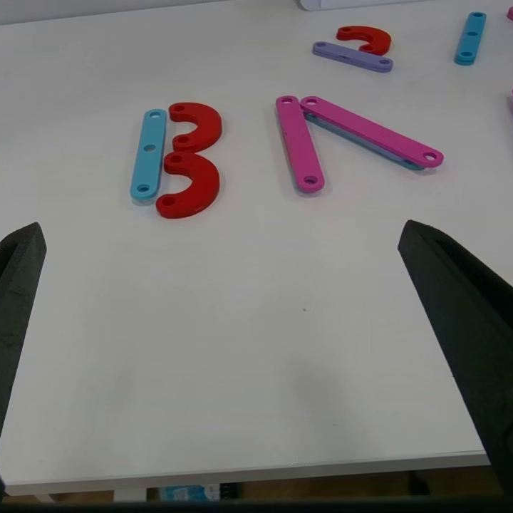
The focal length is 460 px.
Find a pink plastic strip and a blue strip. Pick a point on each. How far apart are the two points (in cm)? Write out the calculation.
Pink plastic strip: pixel (419, 154), depth ~ 32.8 cm
Blue strip: pixel (149, 155), depth ~ 35.2 cm
Difference in the image plane ~ 19.5 cm
Depth difference = 35.2 - 32.8 = 2.4 cm
Total distance = sqrt(difference in the image plane**2 + depth difference**2) = sqrt(19.5**2 + 2.4**2) = 19.6 cm
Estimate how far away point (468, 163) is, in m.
0.33
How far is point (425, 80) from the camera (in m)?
0.41
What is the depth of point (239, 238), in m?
0.30
